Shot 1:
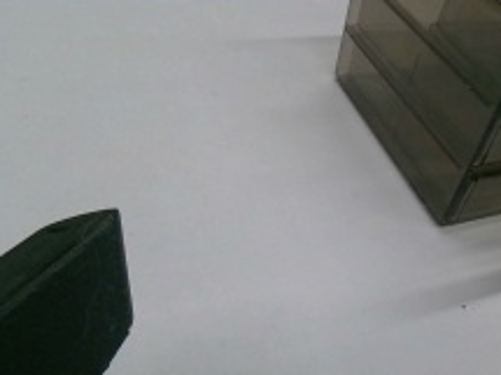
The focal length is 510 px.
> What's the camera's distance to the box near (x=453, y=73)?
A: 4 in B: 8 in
B
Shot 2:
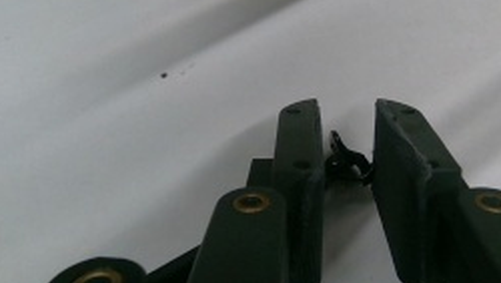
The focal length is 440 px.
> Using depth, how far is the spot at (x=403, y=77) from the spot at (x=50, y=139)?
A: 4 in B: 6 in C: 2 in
A
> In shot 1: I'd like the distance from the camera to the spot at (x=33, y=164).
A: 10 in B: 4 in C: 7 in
A
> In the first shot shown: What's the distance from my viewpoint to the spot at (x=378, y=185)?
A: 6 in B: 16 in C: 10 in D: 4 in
C
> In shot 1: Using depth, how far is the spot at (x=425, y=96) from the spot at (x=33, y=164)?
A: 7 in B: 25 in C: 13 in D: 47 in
A
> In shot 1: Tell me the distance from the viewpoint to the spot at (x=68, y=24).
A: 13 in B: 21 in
A
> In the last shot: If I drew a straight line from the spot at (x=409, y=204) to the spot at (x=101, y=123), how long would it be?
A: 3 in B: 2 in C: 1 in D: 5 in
A
